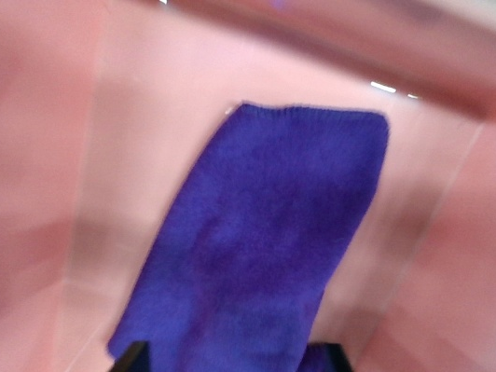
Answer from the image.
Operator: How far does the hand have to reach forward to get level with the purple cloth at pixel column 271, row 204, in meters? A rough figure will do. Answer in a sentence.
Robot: Along where the gripper points, the separation between its tips and the purple cloth at pixel column 271, row 204 is 0.06 m.
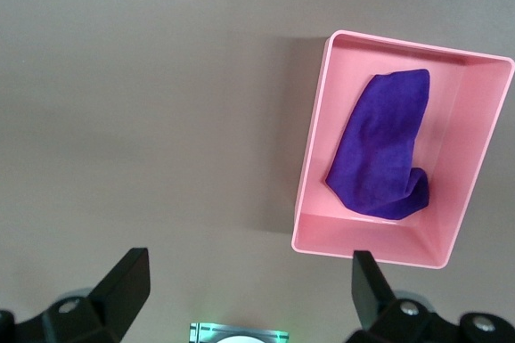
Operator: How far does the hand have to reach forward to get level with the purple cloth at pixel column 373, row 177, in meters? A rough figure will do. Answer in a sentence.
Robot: Along where the gripper points, the separation between its tips and the purple cloth at pixel column 373, row 177 is 0.38 m.
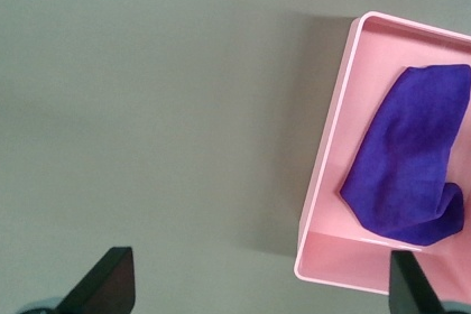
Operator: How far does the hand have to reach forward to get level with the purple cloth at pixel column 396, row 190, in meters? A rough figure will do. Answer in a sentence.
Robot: Along where the gripper points, the separation between its tips and the purple cloth at pixel column 396, row 190 is 0.39 m.
